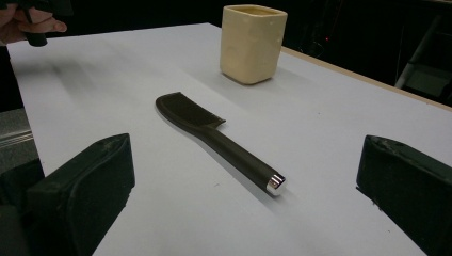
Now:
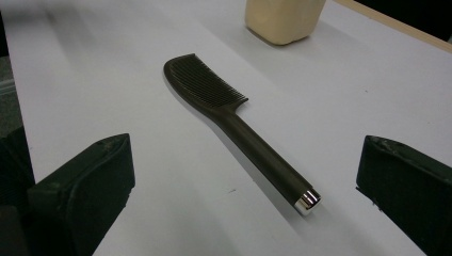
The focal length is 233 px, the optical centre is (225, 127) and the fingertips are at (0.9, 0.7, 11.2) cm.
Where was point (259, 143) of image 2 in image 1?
[235, 147]
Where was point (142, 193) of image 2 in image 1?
[140, 192]
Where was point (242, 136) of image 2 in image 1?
[222, 143]
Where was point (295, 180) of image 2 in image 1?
[264, 168]
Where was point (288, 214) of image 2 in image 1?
[262, 198]
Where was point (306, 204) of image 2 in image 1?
[274, 185]
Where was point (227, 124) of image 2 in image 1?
[209, 136]
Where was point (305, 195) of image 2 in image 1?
[272, 178]
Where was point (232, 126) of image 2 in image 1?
[214, 137]
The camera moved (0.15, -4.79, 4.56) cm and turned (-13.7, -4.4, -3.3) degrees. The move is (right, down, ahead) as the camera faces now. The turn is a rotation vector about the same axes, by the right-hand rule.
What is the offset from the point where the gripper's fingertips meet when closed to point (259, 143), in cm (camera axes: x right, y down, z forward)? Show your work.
Same point in image 1: (235, 147)
Lens distortion: small
With the camera's turn undone = (235, 147) rotated by (13.7, 4.4, 3.3) degrees = (254, 92)
Shift in y = 92 - 143 = -51 px
Pixels from centre = 92 - 127 = -35 px
Depth = (focal length · move down - pixels from centre · move ahead) / shift = (233 · (-4.79) - (-35) · 4.56) / (-51) = (-1116.07 - (-159.6)) / (-51) = -956.47 / (-51) = 18.8 cm
Right of the camera = (x - centre x) · depth / focal length = (259 - 225) · 18.8 / 233 = 2.7 cm
Down from the camera = (y - centre y) · depth / focal length = (143 - 127) · 18.8 / 233 = 1.3 cm
Offset = (right, down, depth) - fingertips = (2.7, 1.3, 18.8) - (0.9, 0.7, 11.2) = (1.8, 0.6, 7.6) cm
Between the fingers? no
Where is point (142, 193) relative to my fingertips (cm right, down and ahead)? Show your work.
Same point in image 1: (140, 192)
Lens distortion: small
With the camera's turn undone = (140, 192) rotated by (13.7, 4.4, 3.3) degrees = (160, 130)
Shift in y = 130 - 193 = -63 px
Pixels from centre = 130 - 127 = 3 px
Depth = (focal length · move down - pixels from centre · move ahead) / shift = (233 · (-4.79) - 3 · 4.56) / (-63) = (-1116.07 - 13.68) / (-63) = -1129.75 / (-63) = 17.9 cm
Right of the camera = (x - centre x) · depth / focal length = (142 - 225) · 17.9 / 233 = -6.4 cm
Down from the camera = (y - centre y) · depth / focal length = (193 - 127) · 17.9 / 233 = 5.1 cm
Offset = (right, down, depth) - fingertips = (-6.4, 5.1, 17.9) - (0.9, 0.7, 11.2) = (-7.3, 4.4, 6.7) cm
Between the fingers? no
